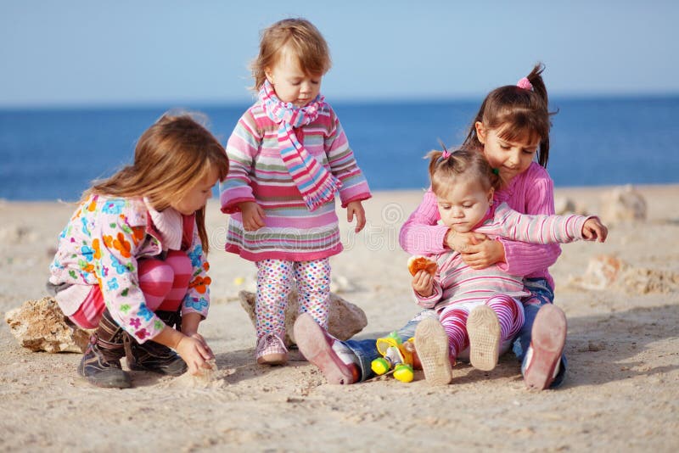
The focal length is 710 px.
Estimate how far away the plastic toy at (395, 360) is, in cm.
322.7
